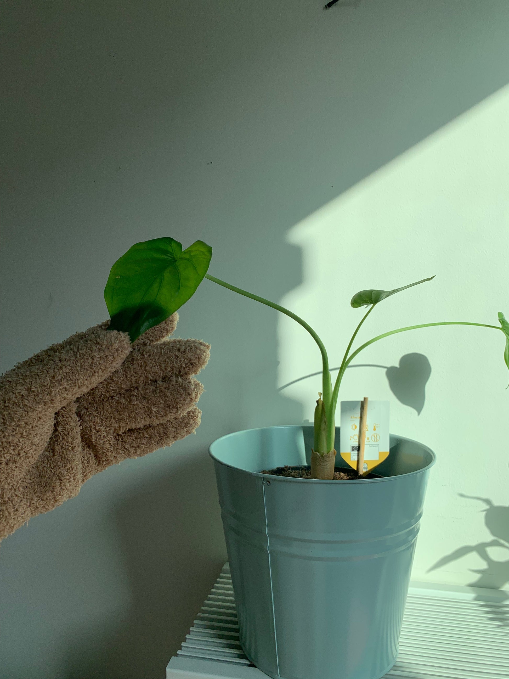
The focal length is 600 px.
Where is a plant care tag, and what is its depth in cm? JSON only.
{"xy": [370, 433], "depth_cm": 46.9}
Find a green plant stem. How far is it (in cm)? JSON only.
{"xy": [316, 339], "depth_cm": 42.7}
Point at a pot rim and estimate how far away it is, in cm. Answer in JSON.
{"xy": [316, 481], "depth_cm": 39.1}
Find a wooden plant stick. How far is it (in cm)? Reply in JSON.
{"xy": [362, 435], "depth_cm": 46.2}
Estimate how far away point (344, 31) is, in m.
0.53
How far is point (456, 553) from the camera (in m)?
0.54
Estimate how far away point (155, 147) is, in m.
0.57
